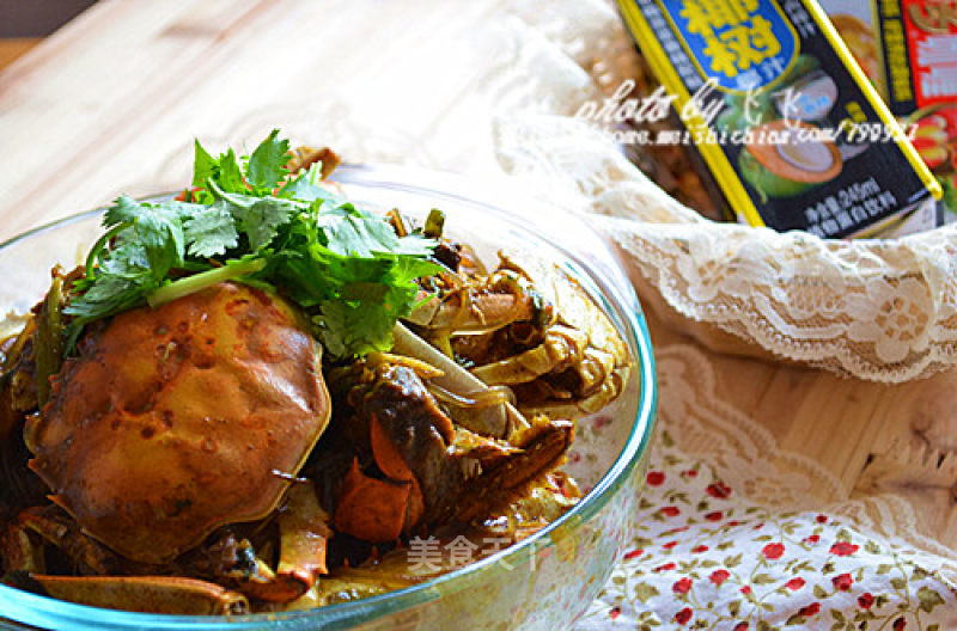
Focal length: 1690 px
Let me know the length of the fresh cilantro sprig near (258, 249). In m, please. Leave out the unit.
0.120
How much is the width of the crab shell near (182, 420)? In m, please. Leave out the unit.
0.102
